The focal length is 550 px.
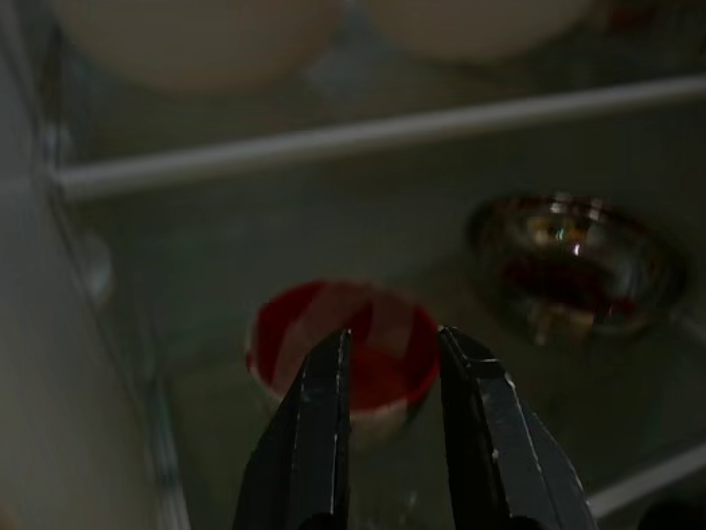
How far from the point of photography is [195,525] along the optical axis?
1.093 ft

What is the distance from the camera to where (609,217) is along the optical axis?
47.0 cm

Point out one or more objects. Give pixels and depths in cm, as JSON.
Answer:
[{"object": "red bowl", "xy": [382, 314], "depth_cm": 39.7}]

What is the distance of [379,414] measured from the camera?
1.010ft

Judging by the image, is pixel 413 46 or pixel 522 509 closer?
pixel 522 509

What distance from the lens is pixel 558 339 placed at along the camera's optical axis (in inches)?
15.66

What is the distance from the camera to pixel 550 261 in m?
0.468

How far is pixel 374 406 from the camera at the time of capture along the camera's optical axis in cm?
34.1

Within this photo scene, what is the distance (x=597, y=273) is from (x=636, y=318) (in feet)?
0.258

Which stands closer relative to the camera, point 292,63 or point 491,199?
point 292,63

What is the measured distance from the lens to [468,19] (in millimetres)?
279

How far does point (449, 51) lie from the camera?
0.296 meters

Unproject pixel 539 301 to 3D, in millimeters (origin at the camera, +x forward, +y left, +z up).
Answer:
(380, -131, -26)

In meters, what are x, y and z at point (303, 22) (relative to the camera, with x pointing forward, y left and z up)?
(0.250, 0.022, 0.110)

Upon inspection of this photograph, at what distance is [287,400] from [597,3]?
1.104ft

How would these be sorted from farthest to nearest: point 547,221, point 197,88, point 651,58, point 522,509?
point 547,221 > point 651,58 > point 197,88 > point 522,509

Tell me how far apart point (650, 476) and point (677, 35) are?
275 mm

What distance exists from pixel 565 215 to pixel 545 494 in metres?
0.448
